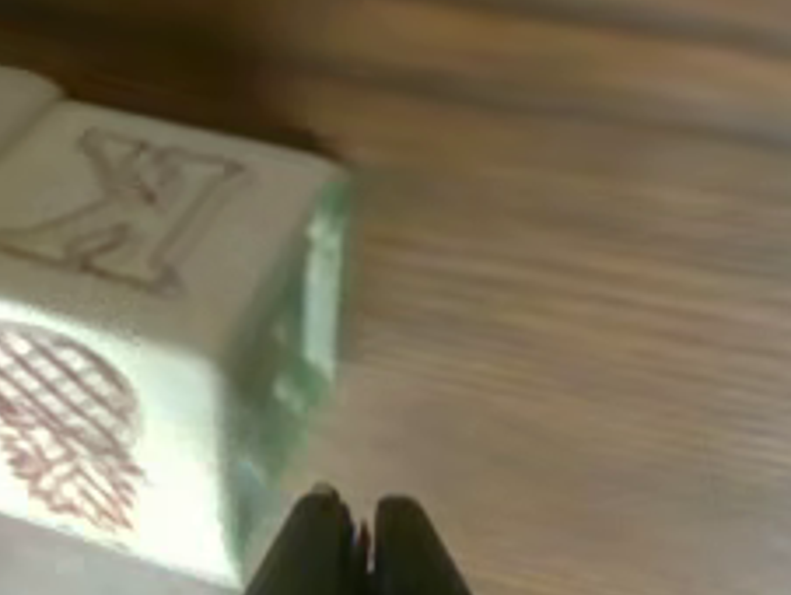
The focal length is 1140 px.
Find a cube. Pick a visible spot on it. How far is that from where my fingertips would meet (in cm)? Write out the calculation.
Where the fingertips would meet: pixel (351, 554), depth ≈ 9.5 cm
Cube: pixel (120, 285), depth ≈ 9.3 cm
Ahead = object depth − fingertip depth = 9.3 − 9.5 = -0.2 cm
Right of the fingertips ≈ -1.9 cm
Down from the fingertips ≈ -2.3 cm
Straight-line distance = √(ahead² + right² + down²) = √((-0.2)² + (-1.9)² + (-2.3)²) = 3.0 cm
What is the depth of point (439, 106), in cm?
10.6
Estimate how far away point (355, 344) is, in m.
0.125
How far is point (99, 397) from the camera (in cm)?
9.4
